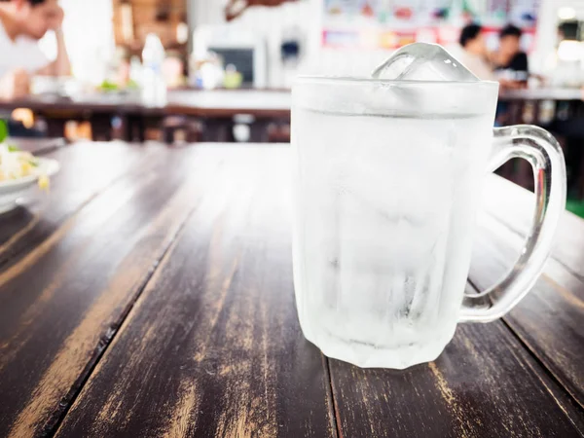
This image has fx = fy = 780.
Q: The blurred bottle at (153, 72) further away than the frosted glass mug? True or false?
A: True
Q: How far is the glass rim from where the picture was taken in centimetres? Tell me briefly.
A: 34.4 centimetres.
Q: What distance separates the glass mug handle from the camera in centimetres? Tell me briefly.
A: It's 37.9 centimetres away.
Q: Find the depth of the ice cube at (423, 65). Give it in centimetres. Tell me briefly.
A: About 36.9 centimetres from the camera.
